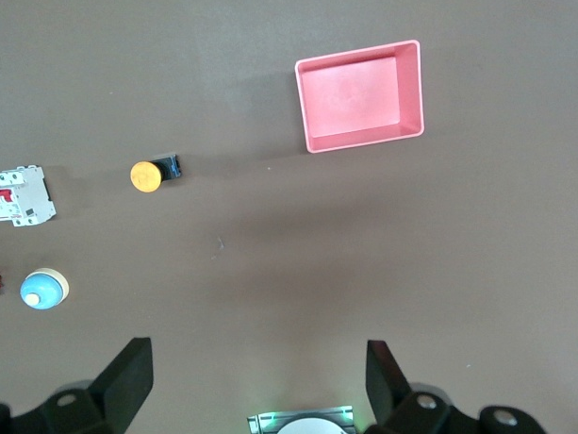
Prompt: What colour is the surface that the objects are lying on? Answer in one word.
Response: Grey

Prompt: Which lies at the greater depth: the surface at (98, 252) or the pink-red box at (360, 94)?
Response: the surface at (98, 252)

Prompt: If I drew a straight line from the surface at (123, 338) to the pink-red box at (360, 94), how long would it be?
Response: 55 cm

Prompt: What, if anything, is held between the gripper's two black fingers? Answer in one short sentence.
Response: The gripper isn't holding anything.

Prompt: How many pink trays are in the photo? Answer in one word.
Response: One

Prompt: Looking at this photo, is the surface at (123, 338) or the surface at (480, 88) farther from where the picture was taken?
Response: the surface at (123, 338)

